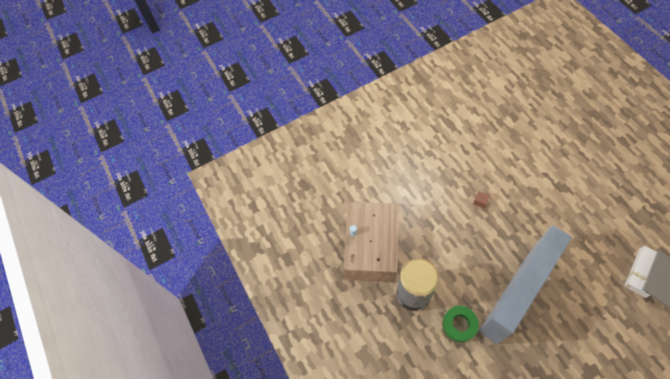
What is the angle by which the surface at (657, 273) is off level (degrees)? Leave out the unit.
17
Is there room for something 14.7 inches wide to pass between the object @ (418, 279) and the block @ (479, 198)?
Nope.
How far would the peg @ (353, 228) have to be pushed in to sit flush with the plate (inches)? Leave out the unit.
0.9
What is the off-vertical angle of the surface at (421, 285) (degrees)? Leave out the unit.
90
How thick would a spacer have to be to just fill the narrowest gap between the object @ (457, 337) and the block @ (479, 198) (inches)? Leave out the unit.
8.6
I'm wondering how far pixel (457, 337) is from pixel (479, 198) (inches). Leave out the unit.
11.4
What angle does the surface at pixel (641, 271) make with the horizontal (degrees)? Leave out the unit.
0
